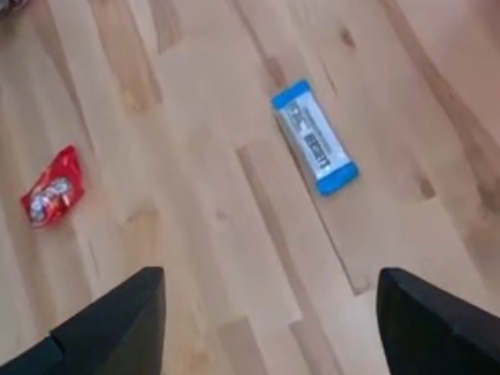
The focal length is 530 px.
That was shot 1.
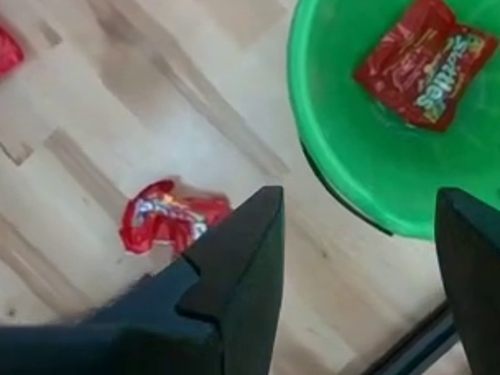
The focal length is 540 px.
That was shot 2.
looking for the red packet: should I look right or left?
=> right
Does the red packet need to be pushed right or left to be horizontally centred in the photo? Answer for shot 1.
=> right
